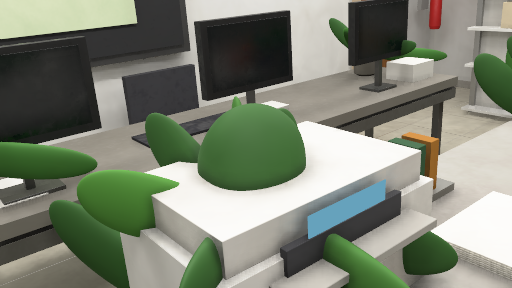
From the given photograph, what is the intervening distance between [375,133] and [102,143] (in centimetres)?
313.8

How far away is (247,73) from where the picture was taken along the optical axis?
2.741 m

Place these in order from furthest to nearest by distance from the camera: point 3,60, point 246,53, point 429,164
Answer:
point 246,53
point 3,60
point 429,164

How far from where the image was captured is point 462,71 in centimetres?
657.9

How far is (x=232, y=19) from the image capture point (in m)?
2.601

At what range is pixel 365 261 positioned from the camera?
881mm

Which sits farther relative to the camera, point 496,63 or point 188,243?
point 496,63

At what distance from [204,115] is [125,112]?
1.275 metres

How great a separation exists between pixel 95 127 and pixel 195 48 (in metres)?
2.379

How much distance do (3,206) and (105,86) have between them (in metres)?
2.150

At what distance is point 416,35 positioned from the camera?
261.08 inches

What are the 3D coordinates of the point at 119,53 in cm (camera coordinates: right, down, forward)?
(-112.4, -74.5, 387.8)

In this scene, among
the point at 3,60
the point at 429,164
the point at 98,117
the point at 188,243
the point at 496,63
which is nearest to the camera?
the point at 188,243

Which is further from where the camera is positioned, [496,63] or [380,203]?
[496,63]

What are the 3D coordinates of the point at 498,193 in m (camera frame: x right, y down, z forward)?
(0.826, 0.169, 1.604)

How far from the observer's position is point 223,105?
11.115ft

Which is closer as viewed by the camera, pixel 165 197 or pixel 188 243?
pixel 188 243

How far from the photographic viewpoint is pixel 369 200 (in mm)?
1016

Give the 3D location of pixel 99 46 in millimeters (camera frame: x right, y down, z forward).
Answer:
(-1250, -779, 3762)

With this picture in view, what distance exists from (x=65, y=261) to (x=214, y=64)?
161.8 centimetres

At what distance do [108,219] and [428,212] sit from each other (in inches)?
30.90

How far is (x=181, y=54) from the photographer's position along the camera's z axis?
437.3cm

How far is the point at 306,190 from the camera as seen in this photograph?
3.239 feet
